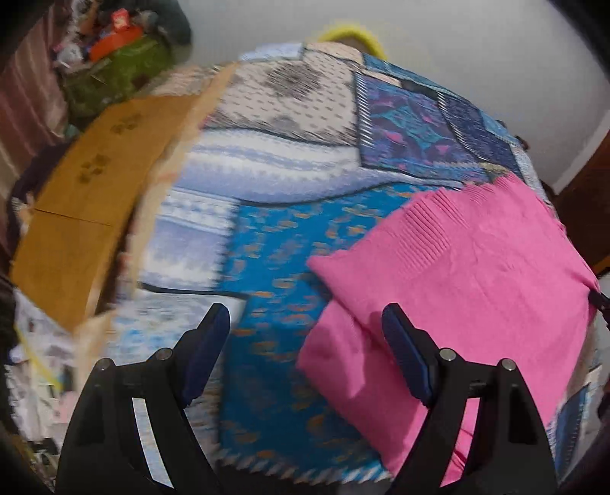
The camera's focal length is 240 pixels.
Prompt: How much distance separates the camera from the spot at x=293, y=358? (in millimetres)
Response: 144 millimetres.

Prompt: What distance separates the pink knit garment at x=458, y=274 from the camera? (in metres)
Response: 0.133 metres.

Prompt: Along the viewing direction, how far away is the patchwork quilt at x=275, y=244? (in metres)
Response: 0.228 metres.

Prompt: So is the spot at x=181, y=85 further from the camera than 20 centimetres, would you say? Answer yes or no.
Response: Yes.

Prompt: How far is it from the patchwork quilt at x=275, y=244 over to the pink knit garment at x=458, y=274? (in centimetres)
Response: 16.4 centimetres.

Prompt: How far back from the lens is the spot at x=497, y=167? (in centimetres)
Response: 26.5 centimetres.

